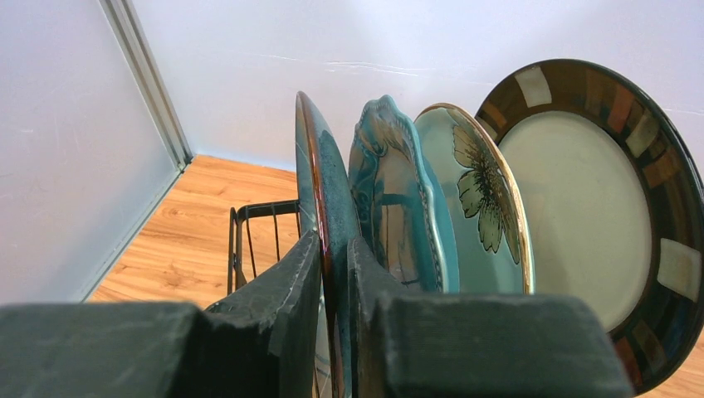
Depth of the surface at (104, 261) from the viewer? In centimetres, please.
58.8
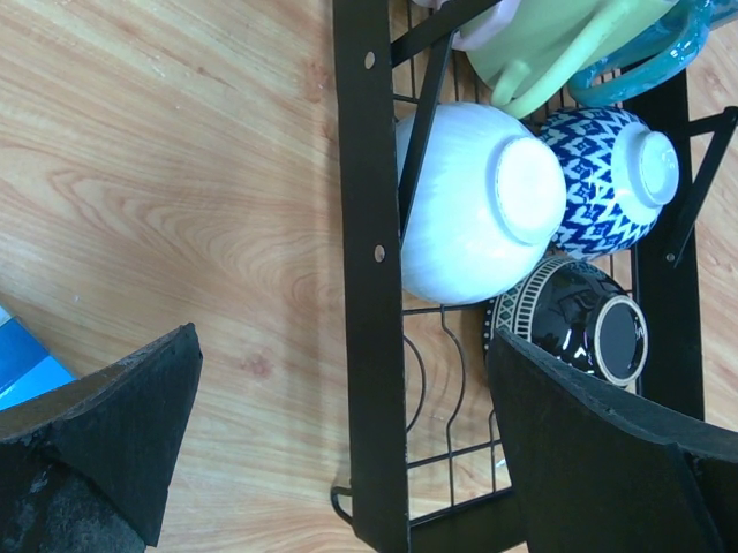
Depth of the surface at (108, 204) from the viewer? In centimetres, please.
23.0
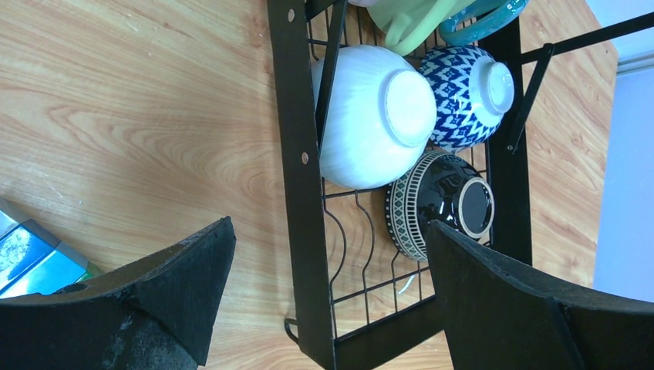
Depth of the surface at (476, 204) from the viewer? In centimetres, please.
28.9
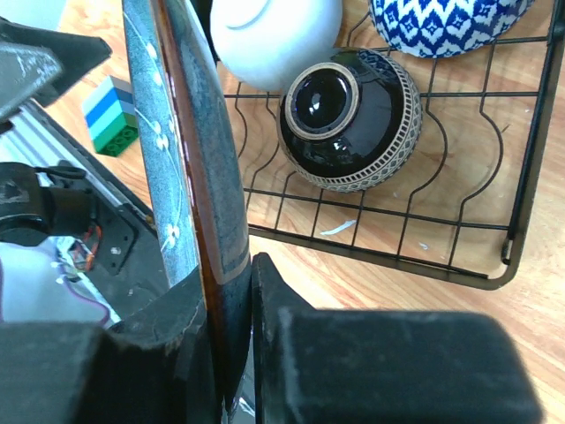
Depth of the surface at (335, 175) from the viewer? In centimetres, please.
27.8
